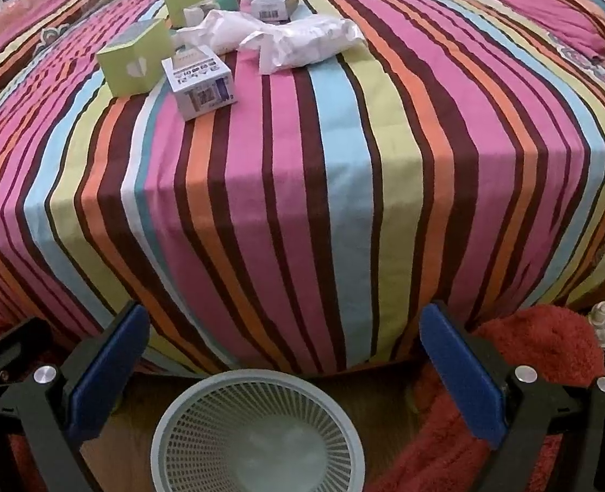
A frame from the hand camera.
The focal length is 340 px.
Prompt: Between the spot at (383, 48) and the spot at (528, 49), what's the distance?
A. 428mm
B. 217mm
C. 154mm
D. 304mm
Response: B. 217mm

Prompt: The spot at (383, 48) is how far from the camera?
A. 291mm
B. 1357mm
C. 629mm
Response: A. 291mm

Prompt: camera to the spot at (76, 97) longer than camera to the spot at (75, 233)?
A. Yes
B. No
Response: A. Yes

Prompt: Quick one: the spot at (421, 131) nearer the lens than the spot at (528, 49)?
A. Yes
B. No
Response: A. Yes

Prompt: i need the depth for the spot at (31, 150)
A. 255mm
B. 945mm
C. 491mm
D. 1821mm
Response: A. 255mm

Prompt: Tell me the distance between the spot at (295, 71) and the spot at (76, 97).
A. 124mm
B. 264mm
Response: B. 264mm

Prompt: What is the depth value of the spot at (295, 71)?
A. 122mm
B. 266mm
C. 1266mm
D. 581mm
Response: B. 266mm

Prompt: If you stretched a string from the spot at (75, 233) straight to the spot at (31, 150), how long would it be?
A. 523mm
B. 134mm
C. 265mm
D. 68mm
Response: B. 134mm

